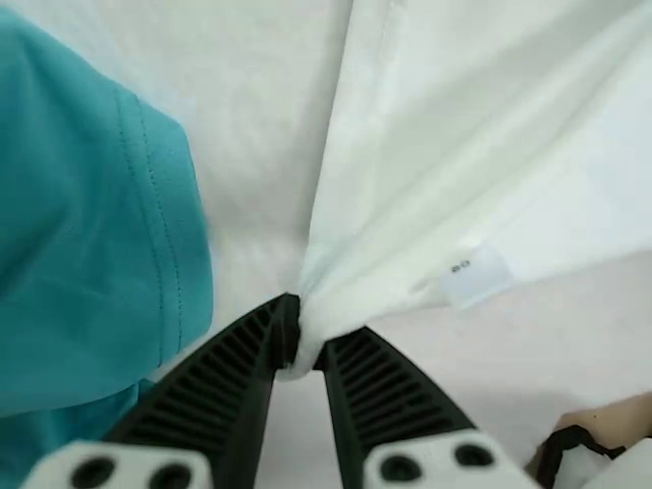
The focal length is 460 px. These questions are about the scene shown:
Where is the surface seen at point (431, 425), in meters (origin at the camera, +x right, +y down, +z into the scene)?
(0.019, 0.033, 0.084)

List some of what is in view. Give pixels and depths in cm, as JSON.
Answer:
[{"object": "teal shirt", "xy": [83, 225], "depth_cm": 16.6}, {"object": "white shirt", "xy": [489, 153], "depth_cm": 15.6}]

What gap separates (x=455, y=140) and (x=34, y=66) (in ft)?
0.440

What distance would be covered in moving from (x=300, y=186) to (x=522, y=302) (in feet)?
0.332

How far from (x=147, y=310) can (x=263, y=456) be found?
97 mm

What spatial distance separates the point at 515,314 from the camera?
189 mm

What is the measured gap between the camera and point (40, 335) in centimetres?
17.2

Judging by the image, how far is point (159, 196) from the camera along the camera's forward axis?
16.0 centimetres

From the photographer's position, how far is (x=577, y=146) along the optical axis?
0.509ft

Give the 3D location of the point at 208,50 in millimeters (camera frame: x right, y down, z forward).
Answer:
(-38, -63, 151)

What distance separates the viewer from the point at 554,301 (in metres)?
0.187

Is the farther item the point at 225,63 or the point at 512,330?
the point at 512,330

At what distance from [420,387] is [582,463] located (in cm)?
16.8

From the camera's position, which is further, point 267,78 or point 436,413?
point 267,78

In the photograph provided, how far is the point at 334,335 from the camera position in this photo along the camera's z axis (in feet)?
0.377

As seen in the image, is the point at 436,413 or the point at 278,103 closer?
the point at 436,413

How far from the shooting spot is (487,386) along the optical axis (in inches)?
8.01

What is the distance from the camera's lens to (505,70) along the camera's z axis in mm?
150
